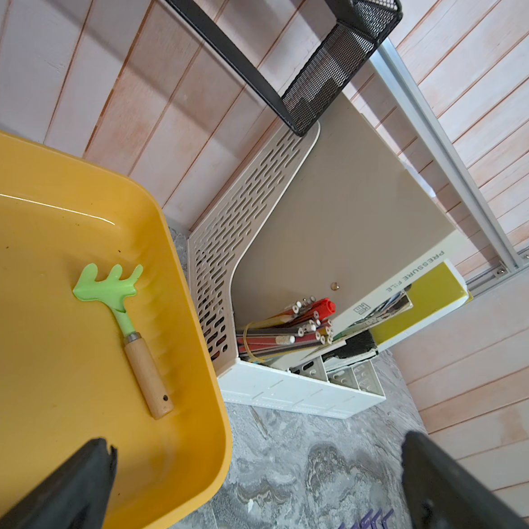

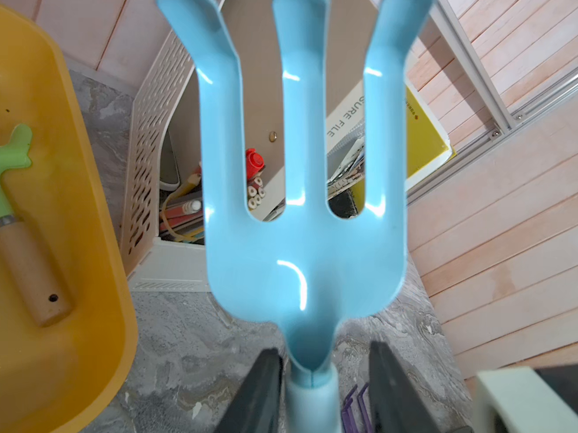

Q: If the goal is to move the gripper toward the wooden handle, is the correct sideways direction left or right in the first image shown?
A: left
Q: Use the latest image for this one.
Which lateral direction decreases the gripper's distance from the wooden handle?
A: left
